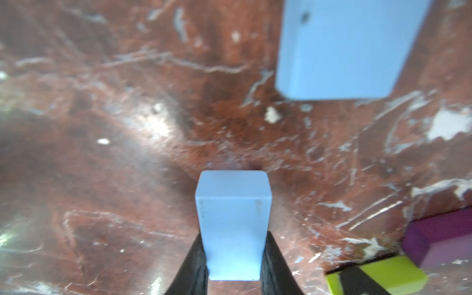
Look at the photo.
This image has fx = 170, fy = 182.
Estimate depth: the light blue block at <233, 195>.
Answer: 6.0 cm
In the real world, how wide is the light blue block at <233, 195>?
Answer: 2.8 cm
